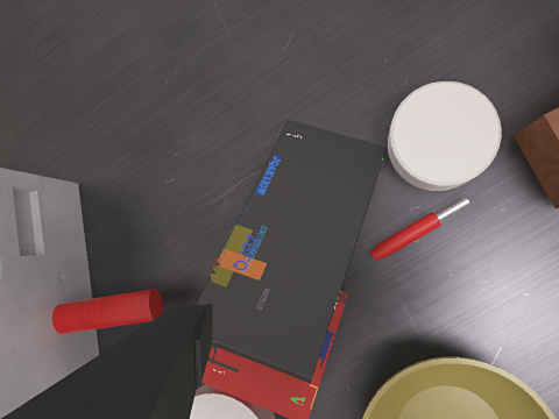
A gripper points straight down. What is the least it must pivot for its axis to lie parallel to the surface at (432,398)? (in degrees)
About 90°
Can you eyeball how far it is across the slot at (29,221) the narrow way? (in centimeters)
About 1.8 cm
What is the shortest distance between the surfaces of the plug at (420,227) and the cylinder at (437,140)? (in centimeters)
About 0.6 cm
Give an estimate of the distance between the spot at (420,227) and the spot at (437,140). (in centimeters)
About 4.5 cm
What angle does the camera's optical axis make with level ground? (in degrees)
About 80°
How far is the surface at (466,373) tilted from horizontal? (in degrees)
About 48°
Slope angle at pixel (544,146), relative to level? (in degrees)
About 90°
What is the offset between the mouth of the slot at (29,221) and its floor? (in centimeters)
About 0.5 cm
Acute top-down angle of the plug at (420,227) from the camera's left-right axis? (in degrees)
About 31°
